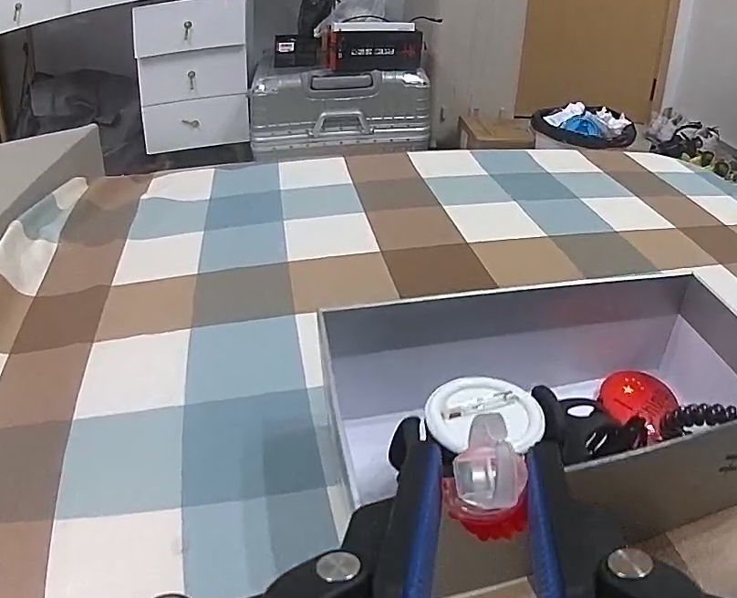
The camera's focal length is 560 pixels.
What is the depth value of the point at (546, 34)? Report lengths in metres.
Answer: 1.99
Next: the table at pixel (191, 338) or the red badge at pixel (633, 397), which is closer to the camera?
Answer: red badge
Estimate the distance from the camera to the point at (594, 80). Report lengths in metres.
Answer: 2.12
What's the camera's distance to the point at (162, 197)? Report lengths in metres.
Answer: 0.47
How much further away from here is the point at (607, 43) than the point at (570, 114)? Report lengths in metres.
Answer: 0.79
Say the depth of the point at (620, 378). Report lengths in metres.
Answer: 0.26
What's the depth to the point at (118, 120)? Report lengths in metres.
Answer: 1.71
